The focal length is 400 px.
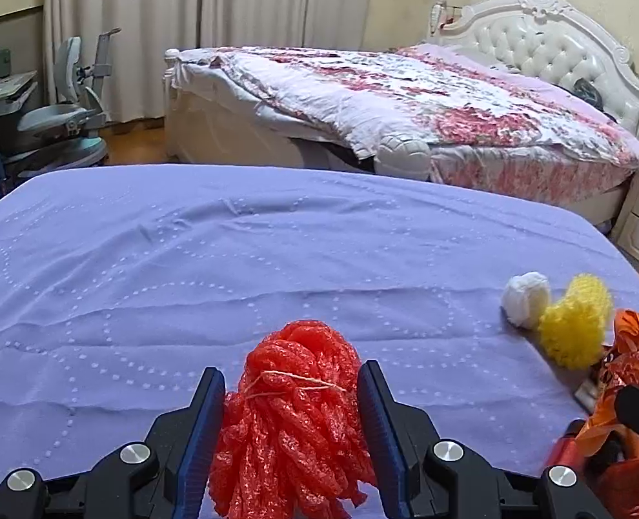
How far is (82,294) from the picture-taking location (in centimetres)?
24.3

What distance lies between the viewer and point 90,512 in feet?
0.16

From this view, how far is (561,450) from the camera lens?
0.535 ft

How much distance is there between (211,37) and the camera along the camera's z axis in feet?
7.84

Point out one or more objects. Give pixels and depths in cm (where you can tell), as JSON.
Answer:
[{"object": "red foam net", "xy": [292, 440]}, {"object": "purple sheet", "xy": [130, 285], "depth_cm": 25.8}]

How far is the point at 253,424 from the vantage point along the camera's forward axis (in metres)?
0.10

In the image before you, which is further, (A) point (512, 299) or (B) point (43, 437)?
(A) point (512, 299)

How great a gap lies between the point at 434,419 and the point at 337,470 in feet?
0.38

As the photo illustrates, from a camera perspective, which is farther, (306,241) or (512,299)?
(306,241)

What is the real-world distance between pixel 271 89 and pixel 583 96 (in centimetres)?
184.6

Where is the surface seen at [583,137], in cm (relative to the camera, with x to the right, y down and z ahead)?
(92.8, -43.4, 111.3)

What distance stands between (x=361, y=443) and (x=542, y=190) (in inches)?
43.23

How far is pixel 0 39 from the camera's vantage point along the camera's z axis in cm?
163.7

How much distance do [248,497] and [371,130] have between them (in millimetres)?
641

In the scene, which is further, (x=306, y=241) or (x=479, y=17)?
(x=479, y=17)

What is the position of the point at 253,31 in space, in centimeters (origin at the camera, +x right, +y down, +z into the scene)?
(-45.2, -167.6, 252.9)

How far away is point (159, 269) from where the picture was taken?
276mm

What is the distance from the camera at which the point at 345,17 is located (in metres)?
2.82
